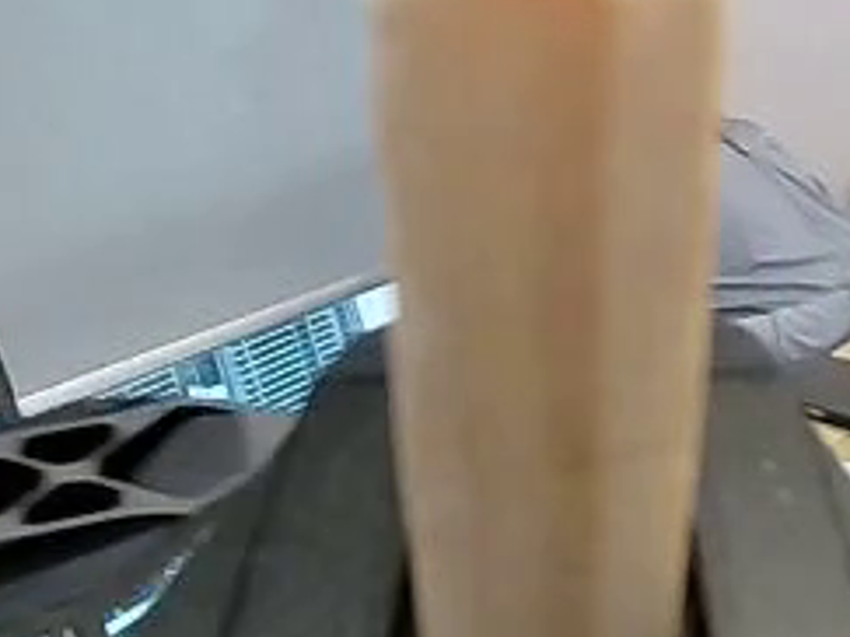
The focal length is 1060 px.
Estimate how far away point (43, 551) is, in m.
0.152
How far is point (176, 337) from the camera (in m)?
1.469
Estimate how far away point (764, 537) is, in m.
0.067
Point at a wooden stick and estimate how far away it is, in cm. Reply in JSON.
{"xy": [571, 36], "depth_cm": 4.8}
